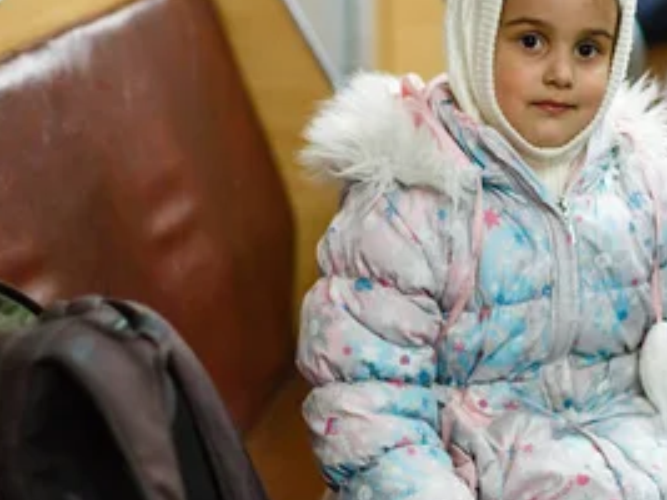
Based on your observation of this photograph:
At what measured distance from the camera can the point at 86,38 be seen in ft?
8.51

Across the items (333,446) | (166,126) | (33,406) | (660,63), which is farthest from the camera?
(660,63)

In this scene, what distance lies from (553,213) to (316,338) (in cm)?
33

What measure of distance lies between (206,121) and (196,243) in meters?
0.26

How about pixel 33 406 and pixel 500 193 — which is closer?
pixel 33 406

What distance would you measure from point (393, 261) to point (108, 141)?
1.84 ft

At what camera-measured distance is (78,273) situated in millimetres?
2356

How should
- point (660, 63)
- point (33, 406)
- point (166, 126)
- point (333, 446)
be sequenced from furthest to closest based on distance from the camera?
point (660, 63) → point (166, 126) → point (333, 446) → point (33, 406)

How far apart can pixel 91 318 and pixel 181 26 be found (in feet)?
4.57

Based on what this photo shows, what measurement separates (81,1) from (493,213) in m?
0.84

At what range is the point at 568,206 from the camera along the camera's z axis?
226cm

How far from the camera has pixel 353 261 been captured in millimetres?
2177

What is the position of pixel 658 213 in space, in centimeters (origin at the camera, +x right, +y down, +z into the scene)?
(40, -4, 230)

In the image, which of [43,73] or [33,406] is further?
[43,73]

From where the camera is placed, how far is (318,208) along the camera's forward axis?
3310 mm

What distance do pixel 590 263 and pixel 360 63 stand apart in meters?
3.56

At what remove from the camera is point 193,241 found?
274 cm

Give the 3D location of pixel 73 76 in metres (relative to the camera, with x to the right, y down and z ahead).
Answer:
(-0.34, -0.23, 2.51)

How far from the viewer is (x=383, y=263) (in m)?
2.15

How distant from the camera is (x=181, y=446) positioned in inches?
66.0

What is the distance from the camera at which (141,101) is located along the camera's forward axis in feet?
8.84

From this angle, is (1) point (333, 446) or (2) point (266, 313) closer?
(1) point (333, 446)

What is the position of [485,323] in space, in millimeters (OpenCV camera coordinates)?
(177, 86, 2201)
